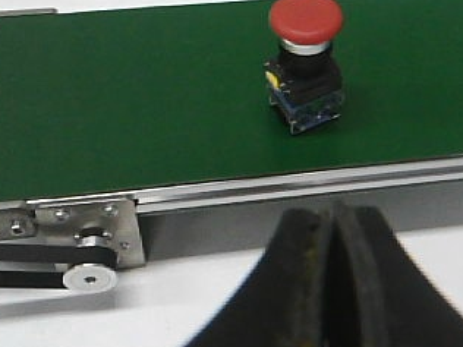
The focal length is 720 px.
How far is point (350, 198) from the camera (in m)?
0.46
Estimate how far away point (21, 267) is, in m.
0.38
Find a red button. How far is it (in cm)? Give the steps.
Location: (305, 19)
Edge pixels: (270, 19), (342, 19)
Size in the image = 342 - 270 = 72 px
Physical size ~ 3.5 cm
Distance = focal length * physical size / size in the image = 720 * 3.5 / 72 = 35.0 cm
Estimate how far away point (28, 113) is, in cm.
41.0
